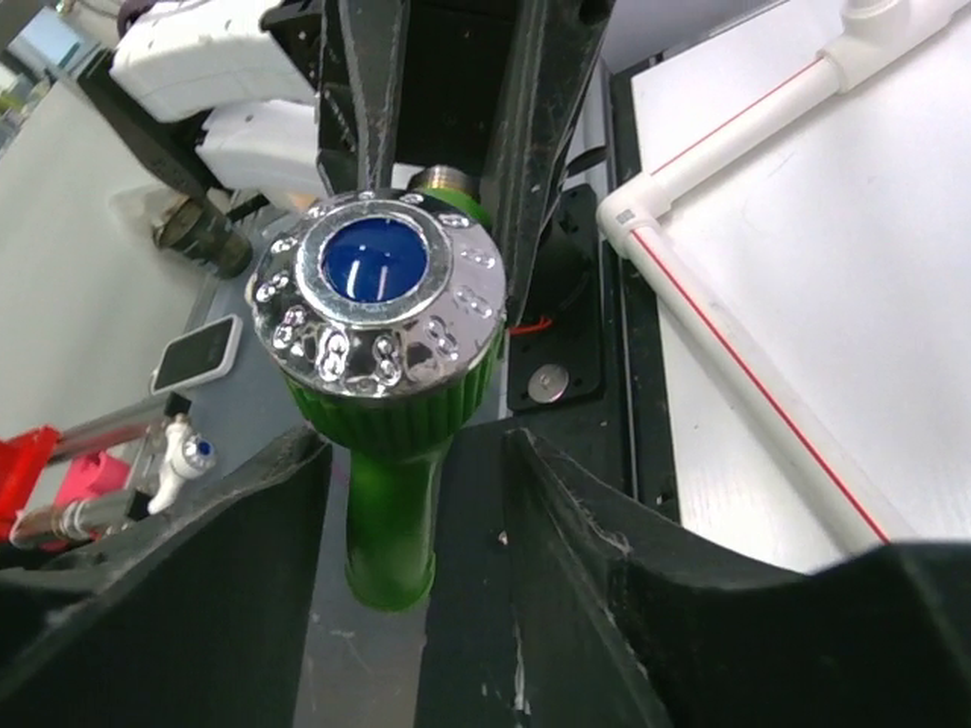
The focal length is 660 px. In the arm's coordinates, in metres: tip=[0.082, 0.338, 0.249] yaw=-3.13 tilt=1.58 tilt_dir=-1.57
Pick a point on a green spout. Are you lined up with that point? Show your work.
Green spout: pixel (392, 524)
Where the gripper would land if lowered straight down: (730, 681)
Gap right in the image ~ 0.006 m (as if seen from straight overhead; perspective puts the point's pixel left of the landing spot)
Gap up in the image ~ -0.028 m (as if seen from straight overhead; perspective puts the point's pixel above the landing spot)
Image right, in the arm's axes = (cos(yaw), sin(yaw)) = (cos(-3.13), sin(-3.13)) = (-1.000, -0.012)
Image up, in the arm's axes = (-sin(yaw), cos(yaw)) = (0.012, -1.000)
Move = gap right * image right + gap up * image up = 0.006 * (-1.000, -0.012) + (-0.028) * (0.012, -1.000) = (-0.006, 0.028) m
Target = tip + move = (0.082, 0.338) + (-0.006, 0.028) = (0.076, 0.366) m
Length of the move = sqrt((-0.006)**2 + 0.028**2) = 0.029 m
Lined up (within 0.02 m)? 0.029 >= 0.02, so no
